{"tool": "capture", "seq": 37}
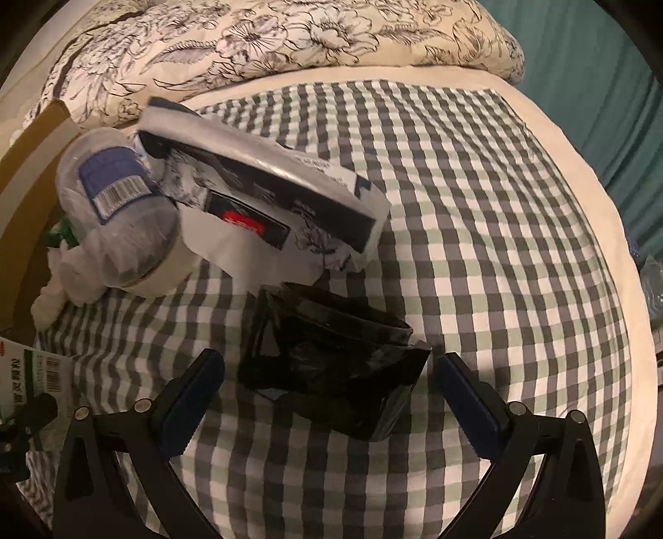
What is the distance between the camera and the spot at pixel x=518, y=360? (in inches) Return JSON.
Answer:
{"value_in": 4.1}
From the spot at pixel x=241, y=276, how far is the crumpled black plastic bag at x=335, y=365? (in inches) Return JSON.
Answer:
{"value_in": 3.0}
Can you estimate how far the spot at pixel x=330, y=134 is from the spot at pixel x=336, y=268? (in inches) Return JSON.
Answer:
{"value_in": 5.1}
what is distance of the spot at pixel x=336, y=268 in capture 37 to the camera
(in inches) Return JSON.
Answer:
{"value_in": 5.0}
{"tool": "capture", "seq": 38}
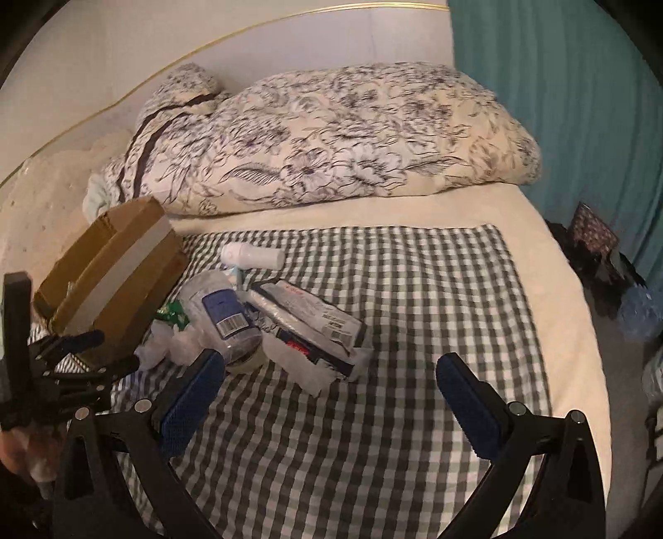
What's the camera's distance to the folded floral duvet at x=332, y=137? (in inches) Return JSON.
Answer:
{"value_in": 17.4}
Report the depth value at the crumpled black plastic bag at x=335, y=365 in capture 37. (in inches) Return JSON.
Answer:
{"value_in": 3.6}
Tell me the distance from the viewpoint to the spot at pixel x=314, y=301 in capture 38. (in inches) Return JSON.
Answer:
{"value_in": 10.7}
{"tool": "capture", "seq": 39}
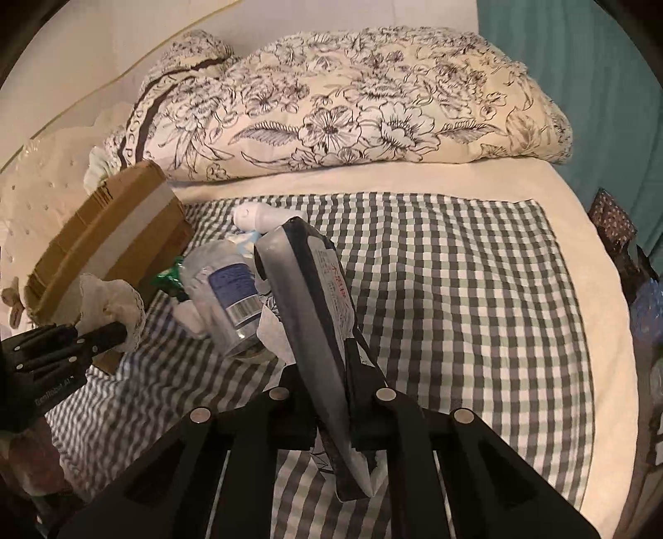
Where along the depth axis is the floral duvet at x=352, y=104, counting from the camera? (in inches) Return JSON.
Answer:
{"value_in": 14.1}
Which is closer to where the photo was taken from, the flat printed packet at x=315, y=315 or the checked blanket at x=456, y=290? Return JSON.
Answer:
{"value": "flat printed packet"}
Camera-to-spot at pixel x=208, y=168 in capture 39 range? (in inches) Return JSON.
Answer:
{"value_in": 17.0}
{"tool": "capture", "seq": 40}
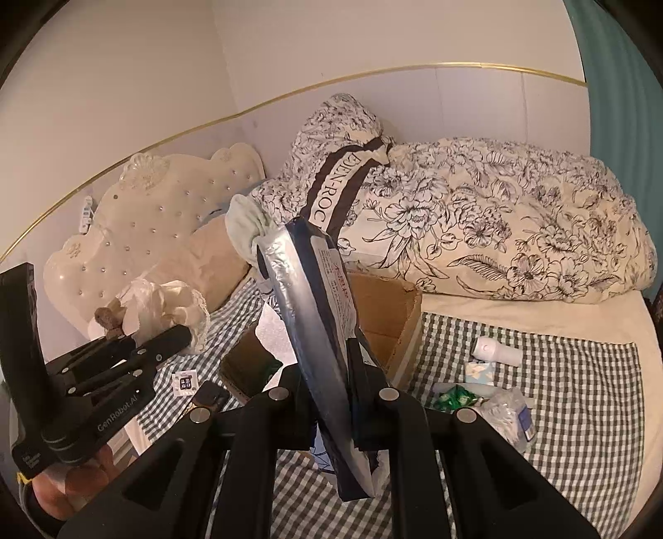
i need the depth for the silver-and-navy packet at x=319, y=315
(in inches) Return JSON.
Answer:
{"value_in": 3.2}
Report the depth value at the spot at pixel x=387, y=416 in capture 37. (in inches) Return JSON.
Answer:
{"value_in": 3.5}
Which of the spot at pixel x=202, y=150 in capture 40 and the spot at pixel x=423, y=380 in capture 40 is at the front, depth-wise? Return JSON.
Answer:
{"value": "spot at pixel x=423, y=380 in capture 40"}
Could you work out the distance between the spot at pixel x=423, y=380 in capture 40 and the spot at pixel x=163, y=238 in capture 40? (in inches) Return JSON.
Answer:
{"value_in": 53.8}
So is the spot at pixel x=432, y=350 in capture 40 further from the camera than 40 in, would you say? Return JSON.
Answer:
{"value": false}
